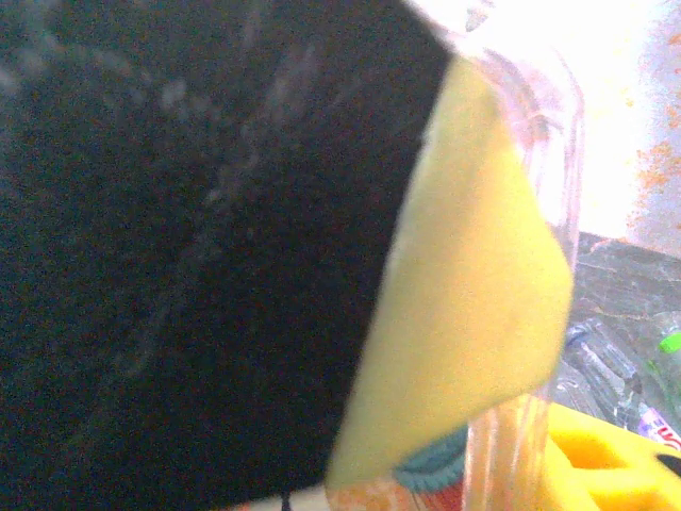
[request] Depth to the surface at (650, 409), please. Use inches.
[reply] Roughly 11.4 in.
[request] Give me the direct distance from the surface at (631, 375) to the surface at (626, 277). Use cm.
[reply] ~17.5 cm
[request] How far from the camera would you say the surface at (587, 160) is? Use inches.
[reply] Roughly 19.0 in from the viewpoint.
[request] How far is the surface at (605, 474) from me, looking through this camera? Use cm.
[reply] The surface at (605, 474) sits about 5.9 cm away.
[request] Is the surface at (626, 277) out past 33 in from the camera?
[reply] no
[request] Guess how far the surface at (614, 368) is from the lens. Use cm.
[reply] The depth is 34.1 cm.
